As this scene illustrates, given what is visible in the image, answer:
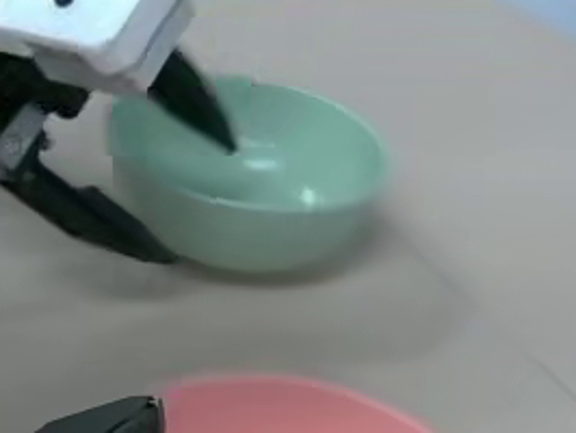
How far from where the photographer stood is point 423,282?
405 mm

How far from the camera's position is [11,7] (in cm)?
26.3

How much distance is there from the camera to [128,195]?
35.7 centimetres

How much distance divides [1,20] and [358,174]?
19.1 cm

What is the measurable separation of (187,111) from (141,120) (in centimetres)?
2.9

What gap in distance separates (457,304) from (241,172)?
0.399 feet

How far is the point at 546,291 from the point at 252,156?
0.525 feet

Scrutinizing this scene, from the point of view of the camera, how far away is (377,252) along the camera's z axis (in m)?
0.419

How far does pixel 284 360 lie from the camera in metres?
0.340

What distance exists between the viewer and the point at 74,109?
324mm

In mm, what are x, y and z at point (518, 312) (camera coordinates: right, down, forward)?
(110, 46, 399)

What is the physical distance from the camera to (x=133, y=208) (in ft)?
1.173

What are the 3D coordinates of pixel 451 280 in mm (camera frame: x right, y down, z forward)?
(79, 31, 411)

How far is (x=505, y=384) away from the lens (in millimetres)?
351

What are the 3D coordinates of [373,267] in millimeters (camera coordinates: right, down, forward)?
(41, 25, 407)

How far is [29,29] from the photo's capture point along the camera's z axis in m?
0.259
